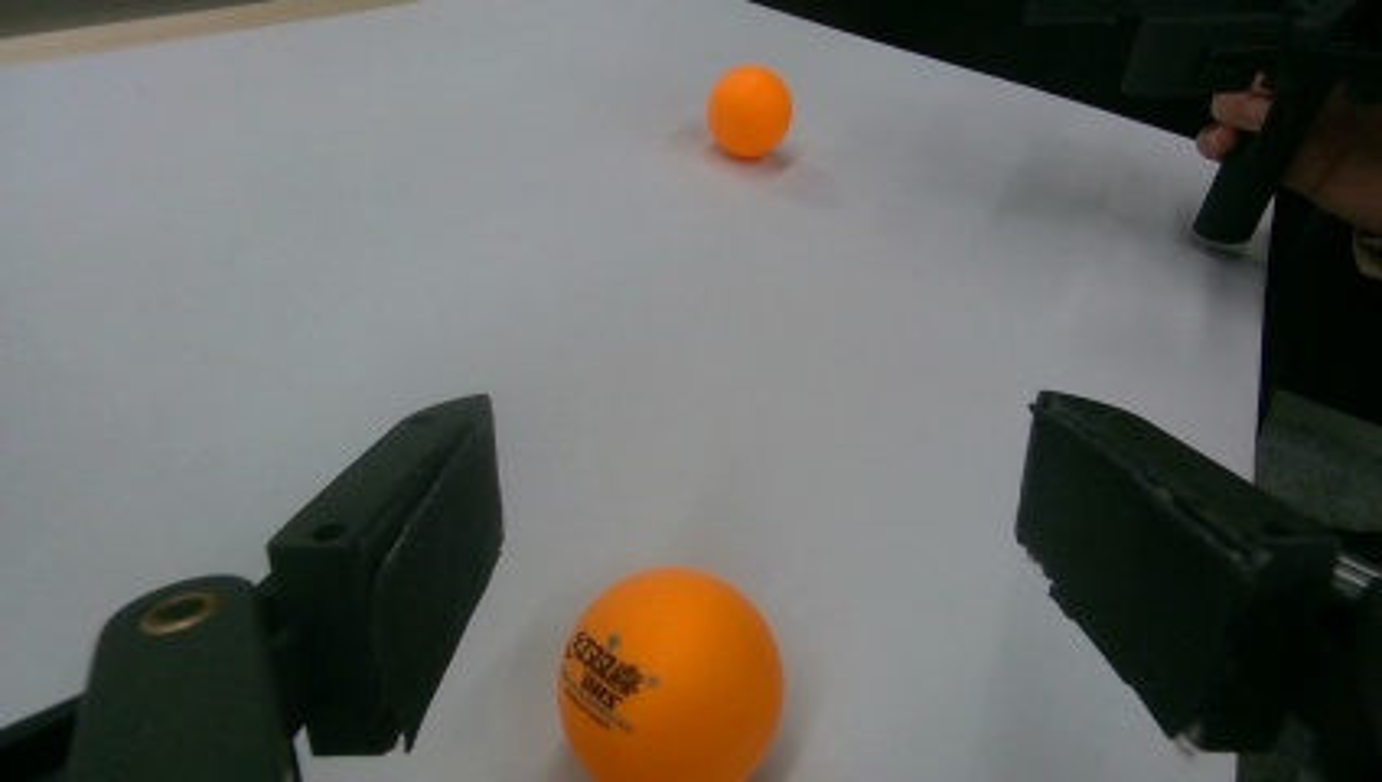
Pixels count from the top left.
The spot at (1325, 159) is 5 cm above the work surface.
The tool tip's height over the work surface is 7 cm.
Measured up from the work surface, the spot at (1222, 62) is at 9 cm.
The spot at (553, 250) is 0 cm above the work surface.
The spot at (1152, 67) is 9 cm above the work surface.
